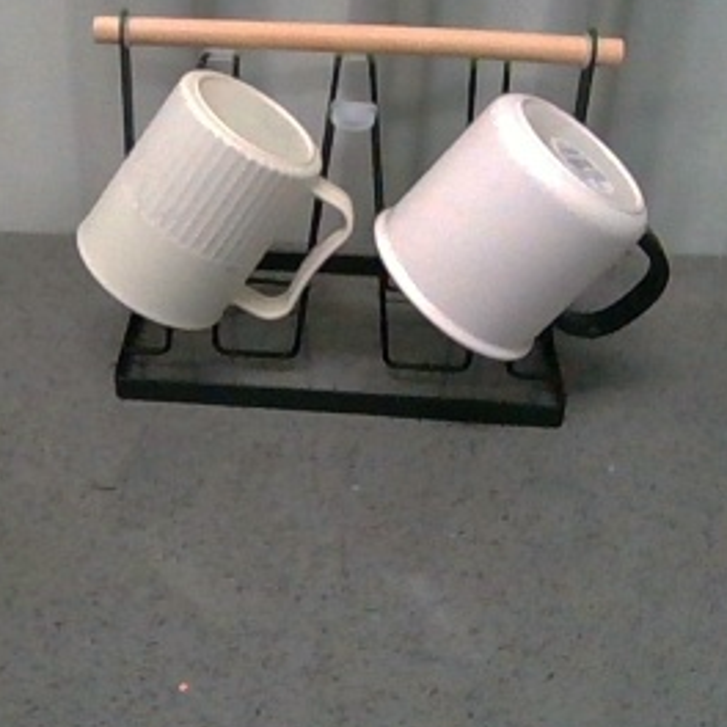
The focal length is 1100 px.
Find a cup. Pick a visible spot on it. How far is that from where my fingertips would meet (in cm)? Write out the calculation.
Where the fingertips would meet: at (322, 496), depth: about 10.0 cm
Cup: at (194, 207), depth: about 47.9 cm
Forward = object depth - fingertip depth = 47.9 - 10.0 = 37.9 cm
Right of the fingertips: about -2.6 cm
Down from the fingertips: about -4.1 cm
Distance = sqrt(forward^2 + right^2 + down^2) = sqrt(37.9^2 + (-2.6)^2 + (-4.1)^2) = 38.2 cm
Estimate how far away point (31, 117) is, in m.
0.666
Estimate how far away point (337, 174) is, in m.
0.536
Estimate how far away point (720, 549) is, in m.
0.470
